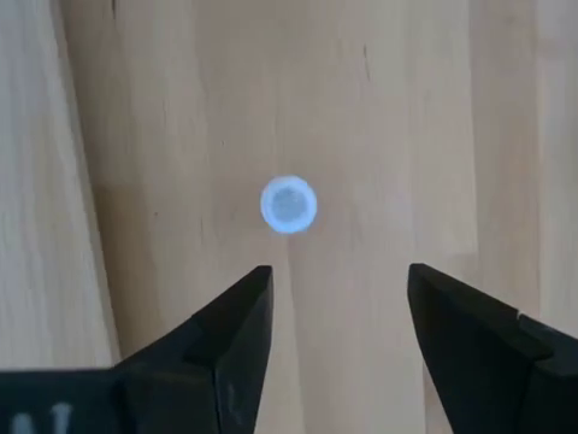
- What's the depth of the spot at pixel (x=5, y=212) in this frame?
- approximately 0.230 meters
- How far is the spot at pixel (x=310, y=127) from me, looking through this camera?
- approximately 0.273 meters
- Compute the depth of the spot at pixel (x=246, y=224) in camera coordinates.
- approximately 0.279 meters
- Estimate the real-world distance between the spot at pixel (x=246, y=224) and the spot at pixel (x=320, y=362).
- approximately 0.117 meters
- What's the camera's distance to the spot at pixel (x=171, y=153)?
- approximately 0.272 meters
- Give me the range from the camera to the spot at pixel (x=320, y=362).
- approximately 0.291 meters
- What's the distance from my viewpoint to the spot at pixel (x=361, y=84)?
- approximately 0.270 meters
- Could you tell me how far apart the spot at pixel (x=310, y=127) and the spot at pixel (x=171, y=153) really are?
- approximately 0.097 meters
